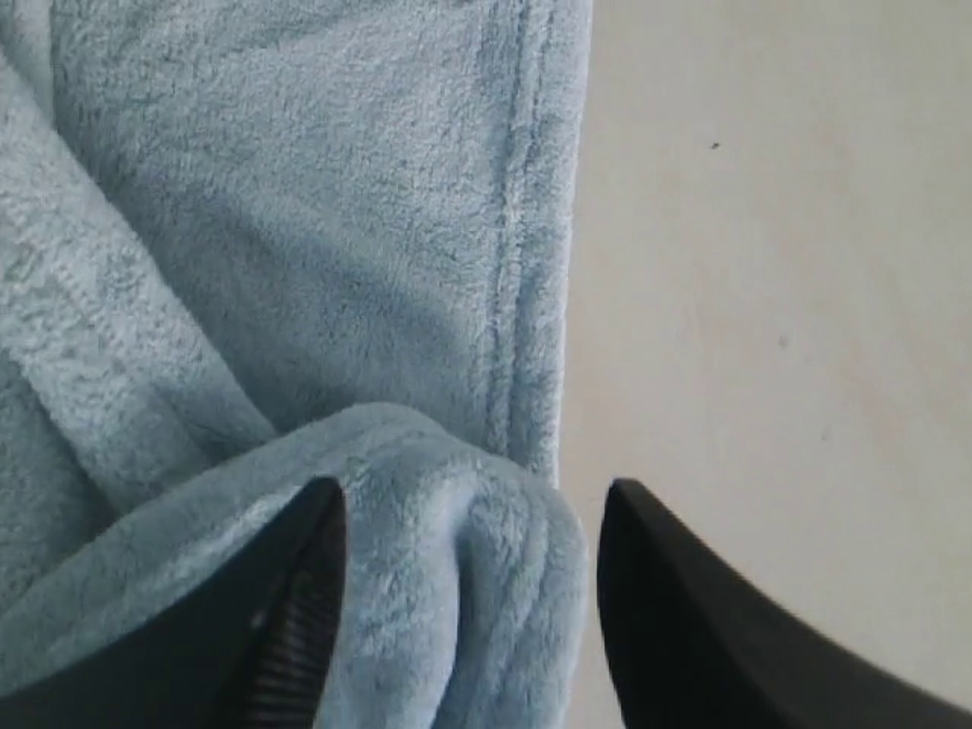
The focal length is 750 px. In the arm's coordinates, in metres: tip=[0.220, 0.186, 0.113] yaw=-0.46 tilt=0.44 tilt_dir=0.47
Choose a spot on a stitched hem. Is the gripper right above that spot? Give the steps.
Stitched hem: at (518, 230)
Going straight down, the gripper lands at: (372, 430)
Gap right in the image ≈ 0.047 m
Gap up in the image ≈ 0.065 m
Image right, in the arm's axes = (cos(yaw), sin(yaw)) = (cos(-0.46), sin(-0.46)) = (0.896, -0.444)
Image up, in the arm's axes = (-sin(yaw), cos(yaw)) = (0.444, 0.896)
Move = gap right · image right + gap up · image up = 0.047 · (0.896, -0.444) + 0.065 · (0.444, 0.896) = (0.071, 0.037) m
Goal = tip + move = (0.220, 0.186) + (0.071, 0.037) = (0.291, 0.223) m
Length of the move = √(0.071² + 0.037²) = 0.080 m
Lined up (within 0.02 m)? 0.080 ≥ 0.02, so no
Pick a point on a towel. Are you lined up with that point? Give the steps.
Towel: at (336, 258)
Going straight down, the gripper lands at: (372, 430)
Gap right in the image ≈ -0.013 m
Gap up in the image ≈ 0.053 m
Image right, in the arm's axes = (cos(yaw), sin(yaw)) = (cos(-0.46), sin(-0.46)) = (0.896, -0.444)
Image up, in the arm's axes = (-sin(yaw), cos(yaw)) = (0.444, 0.896)
Move = gap right · image right + gap up · image up = -0.013 · (0.896, -0.444) + 0.053 · (0.444, 0.896) = (0.012, 0.053) m
Goal = tip + move = (0.220, 0.186) + (0.012, 0.053) = (0.232, 0.239) m
Length of the move = √(0.012² + 0.053²) = 0.054 m
Lined up (within 0.02 m)? 0.054 ≥ 0.02, so no
